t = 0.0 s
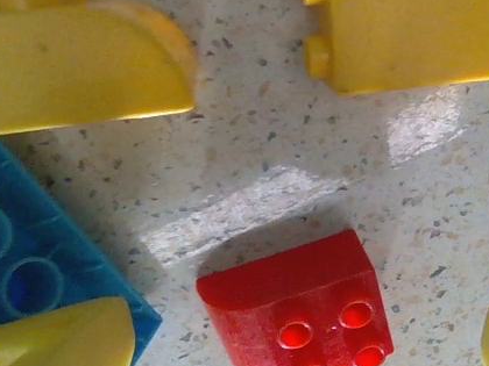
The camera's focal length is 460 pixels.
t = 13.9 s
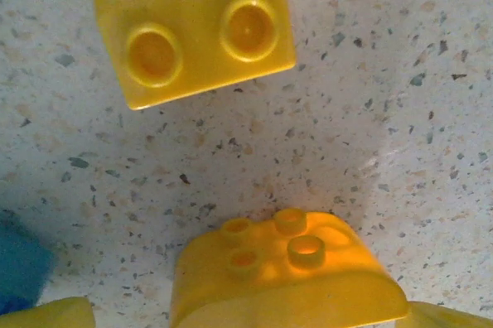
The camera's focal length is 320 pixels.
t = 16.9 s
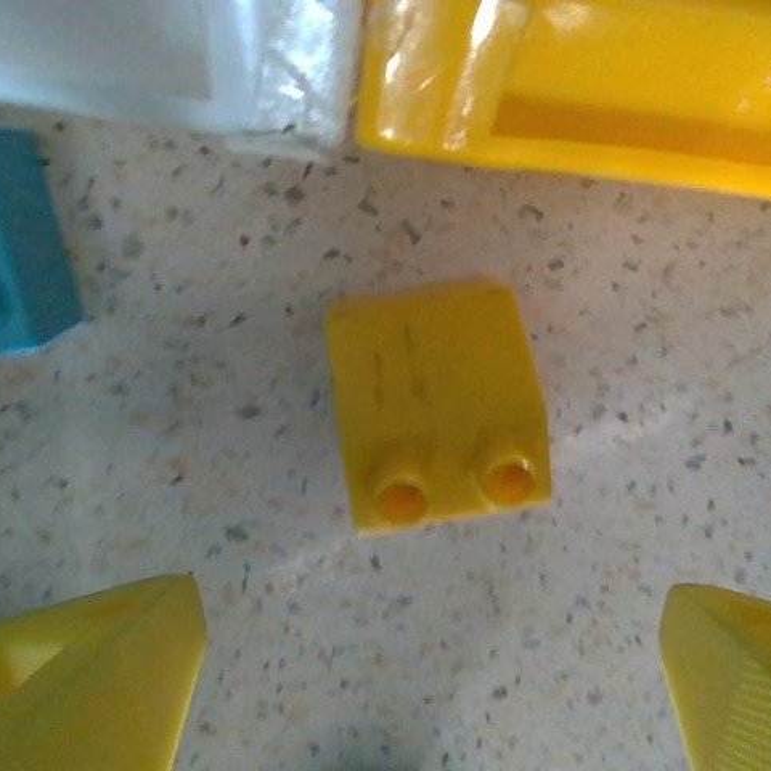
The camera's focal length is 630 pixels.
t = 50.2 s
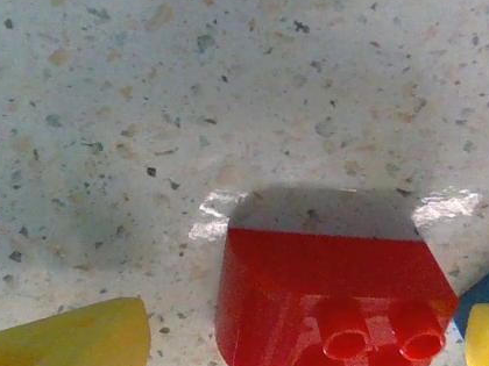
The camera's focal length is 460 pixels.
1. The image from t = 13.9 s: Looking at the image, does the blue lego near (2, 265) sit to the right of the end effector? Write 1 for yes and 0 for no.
0
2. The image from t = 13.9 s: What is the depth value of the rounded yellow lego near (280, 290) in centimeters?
7.5 centimeters or so.
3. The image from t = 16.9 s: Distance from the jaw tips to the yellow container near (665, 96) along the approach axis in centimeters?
1.0 centimeters.
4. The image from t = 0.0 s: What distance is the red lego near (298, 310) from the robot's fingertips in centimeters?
About 1.9 centimeters from the red lego near (298, 310).
